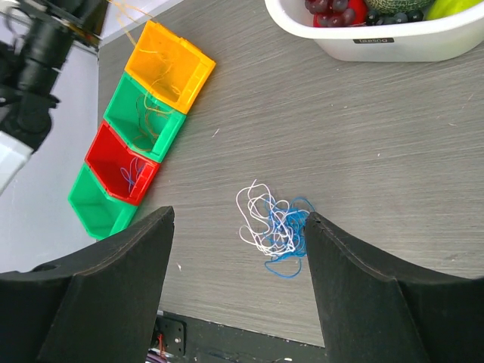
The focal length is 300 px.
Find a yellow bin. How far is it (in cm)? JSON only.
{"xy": [167, 64], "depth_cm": 68.6}
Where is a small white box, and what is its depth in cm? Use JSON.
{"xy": [441, 39], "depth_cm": 32.0}
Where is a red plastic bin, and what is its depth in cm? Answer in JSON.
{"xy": [108, 156], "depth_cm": 74.1}
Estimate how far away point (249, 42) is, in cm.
56.9
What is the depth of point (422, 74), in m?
0.405
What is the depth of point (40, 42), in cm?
41.7
